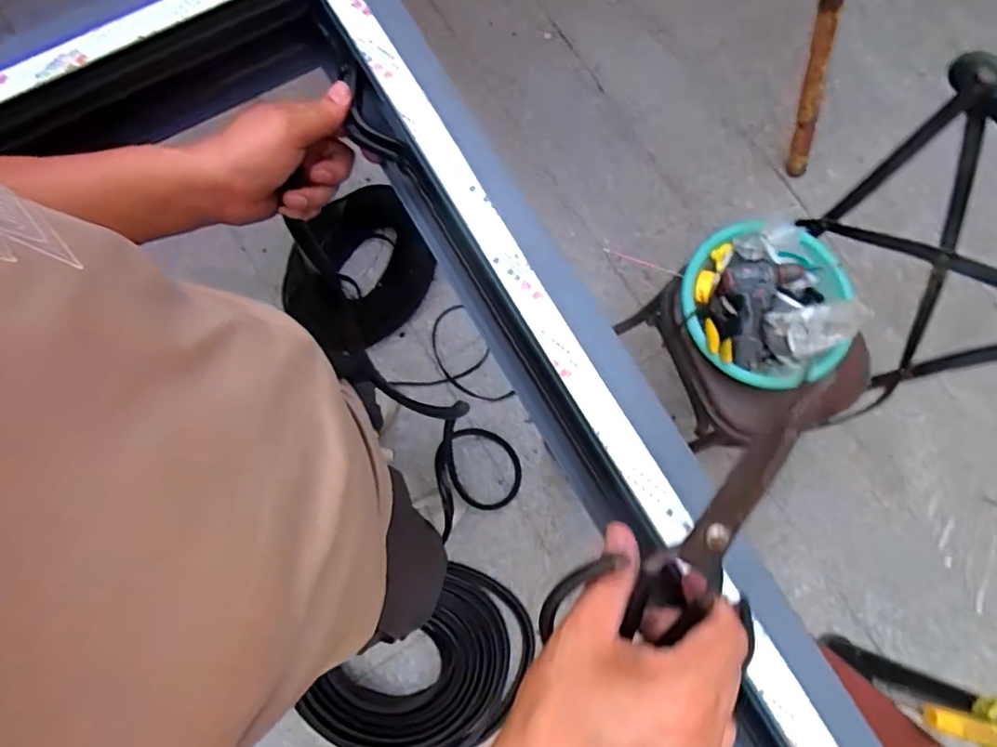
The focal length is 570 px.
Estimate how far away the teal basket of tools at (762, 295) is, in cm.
103.2
